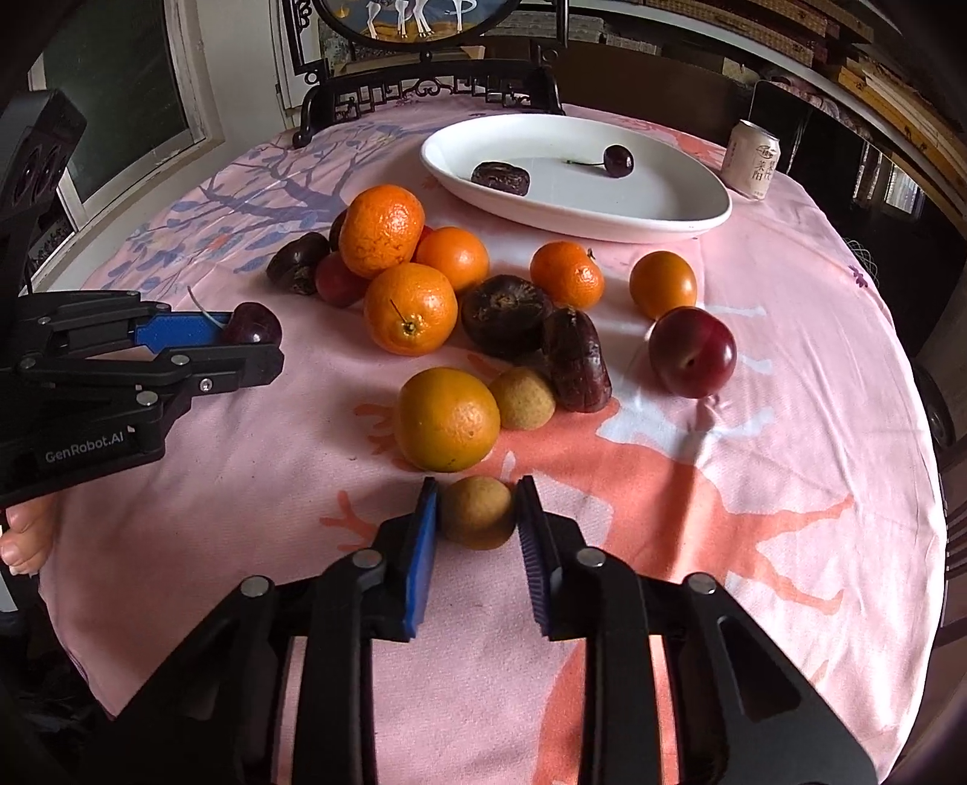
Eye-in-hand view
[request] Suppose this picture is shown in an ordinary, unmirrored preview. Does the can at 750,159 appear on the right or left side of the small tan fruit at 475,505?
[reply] right
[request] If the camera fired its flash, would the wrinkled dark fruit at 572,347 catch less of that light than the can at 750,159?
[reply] no
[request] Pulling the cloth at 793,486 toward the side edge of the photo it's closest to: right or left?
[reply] right
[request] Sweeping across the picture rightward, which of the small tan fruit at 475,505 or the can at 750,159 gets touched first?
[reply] the small tan fruit
